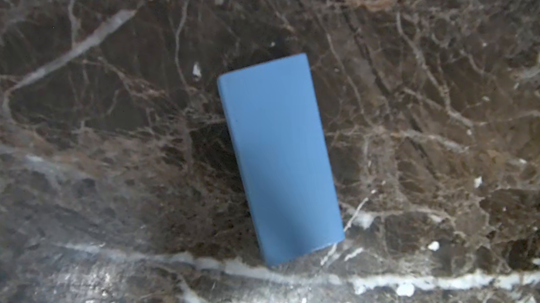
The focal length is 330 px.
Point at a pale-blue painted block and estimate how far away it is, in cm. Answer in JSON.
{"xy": [280, 157], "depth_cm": 10.8}
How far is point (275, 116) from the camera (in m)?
0.11
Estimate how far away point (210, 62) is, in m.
0.11
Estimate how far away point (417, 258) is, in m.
0.14
